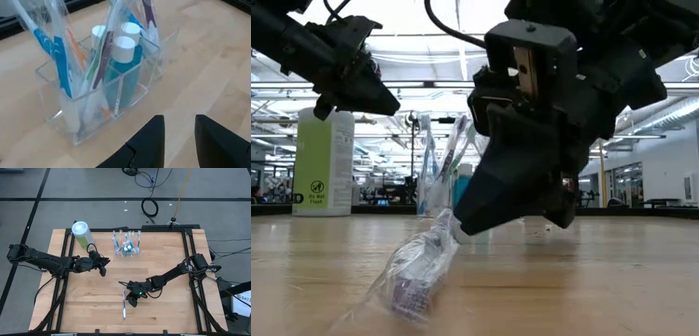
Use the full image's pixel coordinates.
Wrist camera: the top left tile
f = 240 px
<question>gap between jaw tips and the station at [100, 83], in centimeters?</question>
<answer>About 14.0 cm.</answer>
